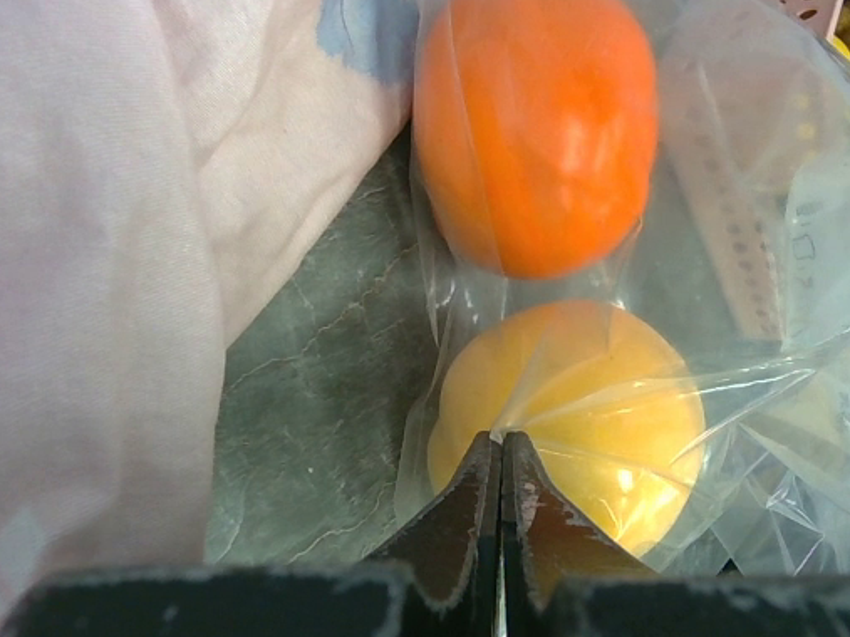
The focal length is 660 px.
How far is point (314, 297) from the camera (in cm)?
17.1
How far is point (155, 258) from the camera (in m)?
0.089
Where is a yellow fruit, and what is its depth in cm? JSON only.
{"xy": [577, 376], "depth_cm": 16.3}
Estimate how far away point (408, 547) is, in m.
0.084
